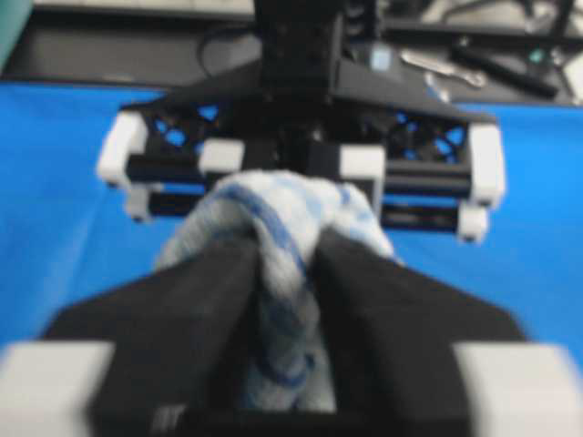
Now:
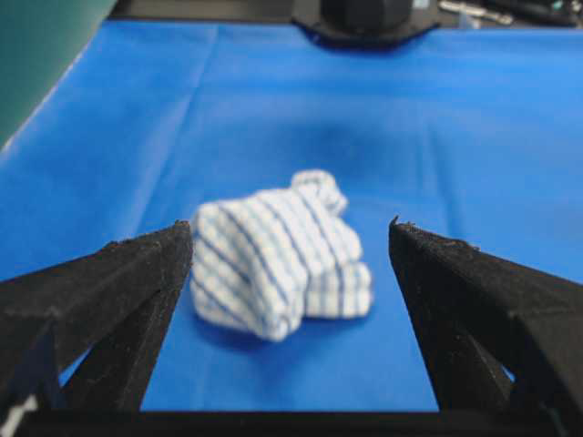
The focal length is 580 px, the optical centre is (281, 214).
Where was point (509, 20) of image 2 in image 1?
[482, 82]
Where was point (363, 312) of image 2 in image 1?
out of view
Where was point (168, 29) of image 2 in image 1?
[70, 95]
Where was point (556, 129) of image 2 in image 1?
[542, 265]
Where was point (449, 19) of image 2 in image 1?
[413, 79]
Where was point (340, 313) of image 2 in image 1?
out of view
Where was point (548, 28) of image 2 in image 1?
[528, 97]
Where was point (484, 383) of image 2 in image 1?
on the gripper
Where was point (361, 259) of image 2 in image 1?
out of view
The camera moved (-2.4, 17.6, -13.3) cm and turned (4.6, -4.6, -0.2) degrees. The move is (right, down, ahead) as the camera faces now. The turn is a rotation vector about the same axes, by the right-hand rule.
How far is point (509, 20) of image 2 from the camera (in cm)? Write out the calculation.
In image 1: (482, 82)
Lens distortion: small
With the camera's turn undone = (482, 82) rotated by (-4.6, 4.6, 0.2) degrees = (533, 128)
Shift in y = 128 - 20 = 108 px
Pixels from centre = 128 - 214 = -86 px
Depth = (focal length · move down - pixels from centre · move ahead) / shift = (580 · 17.6 - (-86) · (-13.3)) / 108 = (10208 - 1143.8) / 108 = 9064.2 / 108 = 83.9 cm
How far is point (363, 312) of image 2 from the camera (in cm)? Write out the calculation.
In image 1: out of view, so can't triangulate
Estimated depth ≈ 44.2 cm
